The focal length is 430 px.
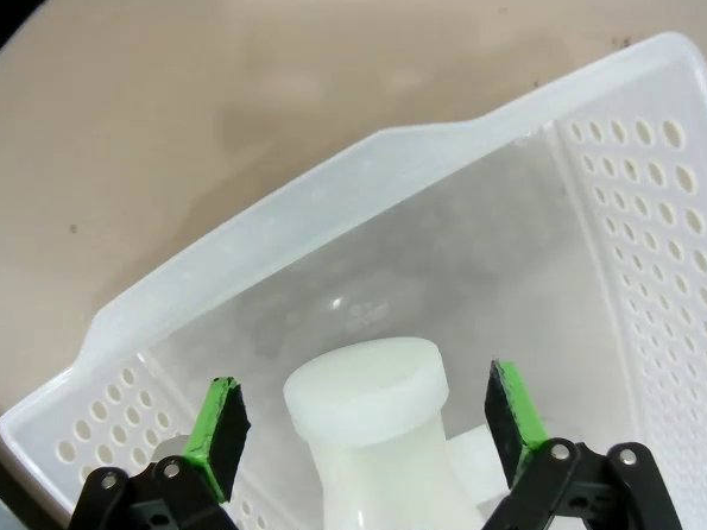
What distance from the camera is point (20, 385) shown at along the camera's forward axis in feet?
0.576

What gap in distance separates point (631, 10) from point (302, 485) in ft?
0.836

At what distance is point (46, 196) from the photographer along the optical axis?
147mm

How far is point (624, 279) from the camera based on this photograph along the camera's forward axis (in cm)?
14.4

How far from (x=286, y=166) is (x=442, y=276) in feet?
0.222

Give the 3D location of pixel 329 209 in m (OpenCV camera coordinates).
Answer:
(-0.004, -0.009, 0.072)

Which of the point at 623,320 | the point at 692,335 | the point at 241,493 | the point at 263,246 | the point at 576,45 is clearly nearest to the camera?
the point at 263,246

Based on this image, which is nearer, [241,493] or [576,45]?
[576,45]

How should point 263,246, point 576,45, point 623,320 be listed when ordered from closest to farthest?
point 263,246 → point 576,45 → point 623,320

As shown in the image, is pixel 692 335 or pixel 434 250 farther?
pixel 434 250

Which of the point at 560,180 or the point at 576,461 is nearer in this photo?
the point at 576,461

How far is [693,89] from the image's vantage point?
0.214 ft

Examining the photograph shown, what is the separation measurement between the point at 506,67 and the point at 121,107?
140mm

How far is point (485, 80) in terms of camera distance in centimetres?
13.6

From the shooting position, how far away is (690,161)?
77 mm

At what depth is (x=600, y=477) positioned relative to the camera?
8.0 centimetres

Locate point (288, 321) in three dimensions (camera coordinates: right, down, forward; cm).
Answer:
(-2.5, 2.1, 16.0)

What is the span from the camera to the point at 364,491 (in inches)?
4.93

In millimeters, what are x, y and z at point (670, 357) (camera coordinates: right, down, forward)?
(117, 33, 126)

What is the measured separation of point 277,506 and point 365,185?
183mm

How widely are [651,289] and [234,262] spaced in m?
0.134

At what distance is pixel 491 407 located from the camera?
5.10 inches

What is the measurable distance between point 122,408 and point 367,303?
0.104 meters
